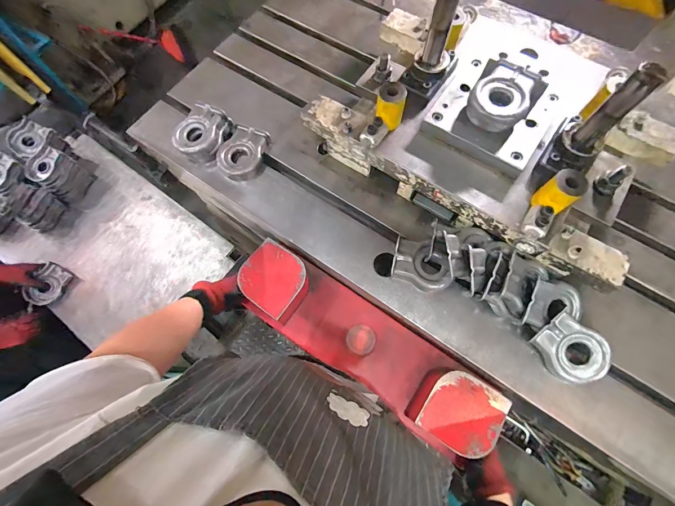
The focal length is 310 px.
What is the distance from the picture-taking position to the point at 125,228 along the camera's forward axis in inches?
43.09

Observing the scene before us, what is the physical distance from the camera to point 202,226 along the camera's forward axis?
1.091 m

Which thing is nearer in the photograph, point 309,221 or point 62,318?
point 309,221

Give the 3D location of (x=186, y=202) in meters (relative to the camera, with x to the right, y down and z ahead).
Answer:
(-0.890, -0.300, 1.846)

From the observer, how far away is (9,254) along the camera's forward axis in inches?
42.41

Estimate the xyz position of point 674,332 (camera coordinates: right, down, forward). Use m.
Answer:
(0.617, 0.146, 0.575)

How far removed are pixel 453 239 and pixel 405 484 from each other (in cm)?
41.6

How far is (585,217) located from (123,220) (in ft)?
4.382

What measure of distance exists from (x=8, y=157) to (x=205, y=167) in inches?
33.03

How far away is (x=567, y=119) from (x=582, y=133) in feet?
0.250

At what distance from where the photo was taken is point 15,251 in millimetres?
1078

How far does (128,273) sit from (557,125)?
4.148 ft

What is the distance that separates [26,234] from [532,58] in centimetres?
163.8

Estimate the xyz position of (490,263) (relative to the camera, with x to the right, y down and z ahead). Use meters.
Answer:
(0.273, 0.020, 0.559)

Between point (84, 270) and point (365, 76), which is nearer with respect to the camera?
point (365, 76)

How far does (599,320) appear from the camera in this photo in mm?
622

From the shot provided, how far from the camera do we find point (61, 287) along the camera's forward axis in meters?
1.020

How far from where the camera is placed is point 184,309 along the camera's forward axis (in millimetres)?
494

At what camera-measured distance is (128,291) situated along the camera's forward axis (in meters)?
1.045

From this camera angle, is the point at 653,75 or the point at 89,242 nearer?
the point at 653,75

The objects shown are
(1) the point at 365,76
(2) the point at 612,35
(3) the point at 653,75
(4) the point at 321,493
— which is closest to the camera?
(4) the point at 321,493

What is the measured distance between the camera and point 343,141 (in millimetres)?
643

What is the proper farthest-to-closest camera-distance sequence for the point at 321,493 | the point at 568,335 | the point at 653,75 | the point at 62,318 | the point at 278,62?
the point at 62,318 → the point at 278,62 → the point at 568,335 → the point at 653,75 → the point at 321,493
